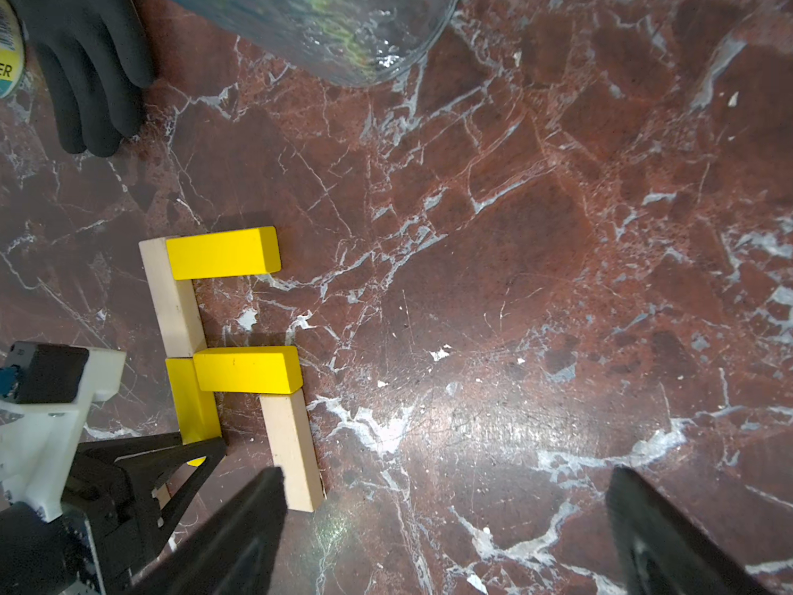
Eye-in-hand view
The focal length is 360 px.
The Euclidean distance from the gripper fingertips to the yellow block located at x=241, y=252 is 222 millimetres.
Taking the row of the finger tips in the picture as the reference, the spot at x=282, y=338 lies above it.
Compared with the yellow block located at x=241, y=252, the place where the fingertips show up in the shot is lower.
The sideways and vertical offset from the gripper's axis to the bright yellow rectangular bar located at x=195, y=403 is 206 millimetres left and 129 millimetres down.
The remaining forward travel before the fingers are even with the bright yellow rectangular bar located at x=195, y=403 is 155 millimetres.
